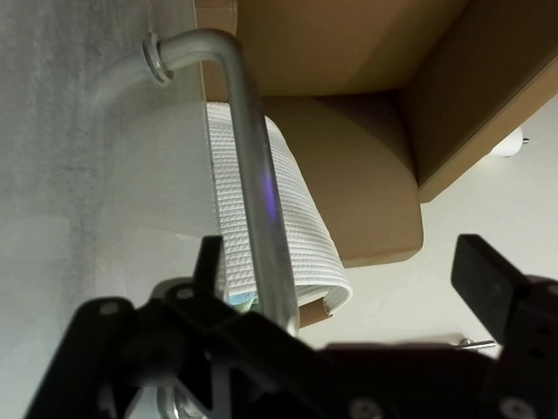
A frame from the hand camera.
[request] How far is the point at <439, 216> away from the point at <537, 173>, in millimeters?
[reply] 391 millimeters.
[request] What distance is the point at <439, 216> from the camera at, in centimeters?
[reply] 127.7 centimeters.
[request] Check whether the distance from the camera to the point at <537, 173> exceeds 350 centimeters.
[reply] No.
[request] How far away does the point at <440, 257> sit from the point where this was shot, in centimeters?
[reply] 122.7 centimeters.
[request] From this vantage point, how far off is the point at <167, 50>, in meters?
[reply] 0.261 meters.
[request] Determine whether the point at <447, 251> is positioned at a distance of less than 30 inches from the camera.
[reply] No.
